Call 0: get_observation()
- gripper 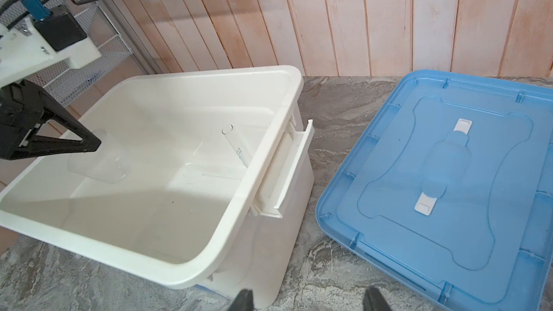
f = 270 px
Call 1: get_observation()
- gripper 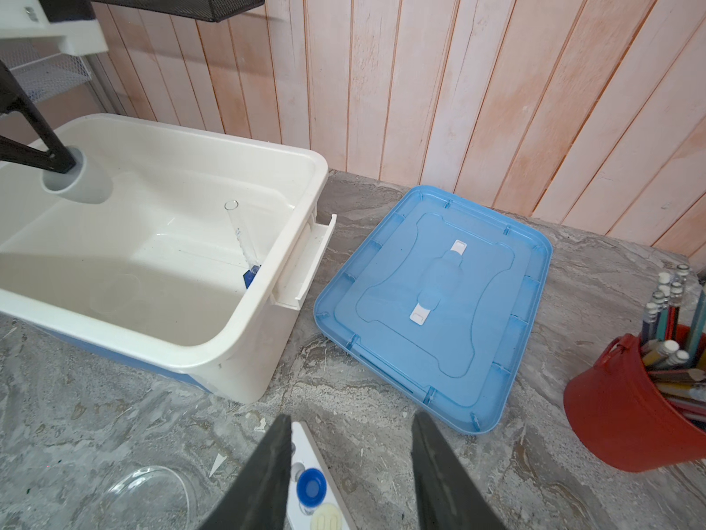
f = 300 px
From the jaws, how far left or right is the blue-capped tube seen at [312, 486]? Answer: Left 1.9 cm
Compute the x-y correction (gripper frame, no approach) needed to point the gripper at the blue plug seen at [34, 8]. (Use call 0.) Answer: Left 24.2 cm, up 8.2 cm
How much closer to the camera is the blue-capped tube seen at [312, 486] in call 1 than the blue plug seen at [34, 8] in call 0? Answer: 9.4 cm
